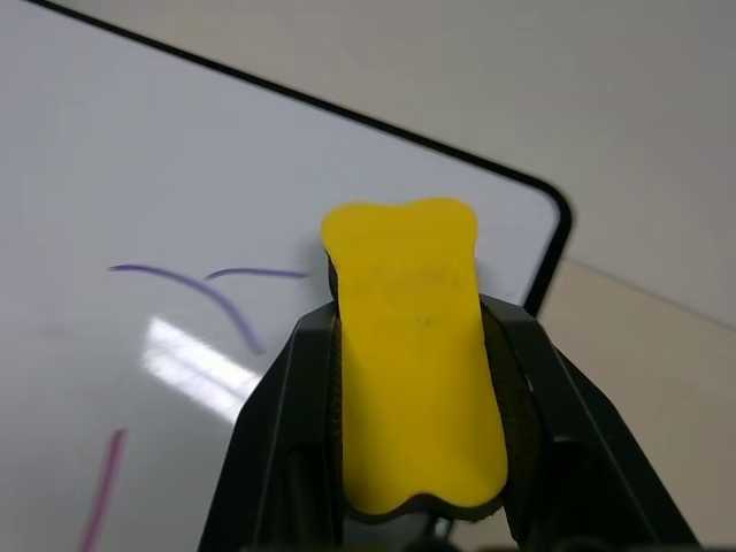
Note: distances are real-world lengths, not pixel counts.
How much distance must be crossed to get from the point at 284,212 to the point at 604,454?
10.6 centimetres

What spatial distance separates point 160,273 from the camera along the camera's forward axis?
5.14 inches

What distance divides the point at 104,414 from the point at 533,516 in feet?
0.326

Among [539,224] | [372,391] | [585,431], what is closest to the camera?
[585,431]

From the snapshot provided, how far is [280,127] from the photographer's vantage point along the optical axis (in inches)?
5.93

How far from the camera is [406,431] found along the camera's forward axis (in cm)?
8.2

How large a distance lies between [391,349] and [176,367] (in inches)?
2.42

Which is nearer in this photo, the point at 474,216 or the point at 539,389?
the point at 539,389

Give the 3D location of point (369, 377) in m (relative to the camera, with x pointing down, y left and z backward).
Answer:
(0.020, -0.001, -0.087)

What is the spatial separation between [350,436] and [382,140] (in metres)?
0.096

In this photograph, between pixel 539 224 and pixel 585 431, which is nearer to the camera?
pixel 585 431

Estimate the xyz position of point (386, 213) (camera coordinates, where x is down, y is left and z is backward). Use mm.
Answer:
(-14, -6, -105)

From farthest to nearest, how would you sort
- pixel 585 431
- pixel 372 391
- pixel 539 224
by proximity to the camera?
1. pixel 539 224
2. pixel 372 391
3. pixel 585 431

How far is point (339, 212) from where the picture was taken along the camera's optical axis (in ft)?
0.347

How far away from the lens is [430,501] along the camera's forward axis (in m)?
0.079

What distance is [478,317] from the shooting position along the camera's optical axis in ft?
0.301

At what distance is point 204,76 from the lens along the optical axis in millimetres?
163

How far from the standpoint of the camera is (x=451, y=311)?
0.304 ft

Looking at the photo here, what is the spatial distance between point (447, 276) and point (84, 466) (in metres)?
0.095

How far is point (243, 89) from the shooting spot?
0.159 meters

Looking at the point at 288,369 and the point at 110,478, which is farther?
the point at 110,478

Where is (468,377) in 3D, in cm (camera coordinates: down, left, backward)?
(1.9, -2.0, -8.5)

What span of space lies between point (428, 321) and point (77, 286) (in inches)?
4.00
